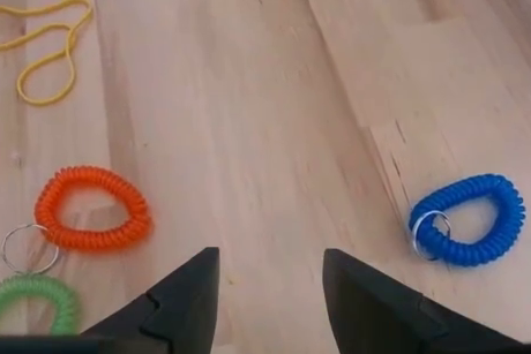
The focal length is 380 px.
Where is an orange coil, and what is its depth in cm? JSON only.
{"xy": [85, 177], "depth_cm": 19.1}
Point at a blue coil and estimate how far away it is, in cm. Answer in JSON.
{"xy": [491, 186], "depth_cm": 18.4}
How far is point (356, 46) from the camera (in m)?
0.23
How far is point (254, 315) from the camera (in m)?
0.17
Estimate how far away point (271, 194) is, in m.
0.19
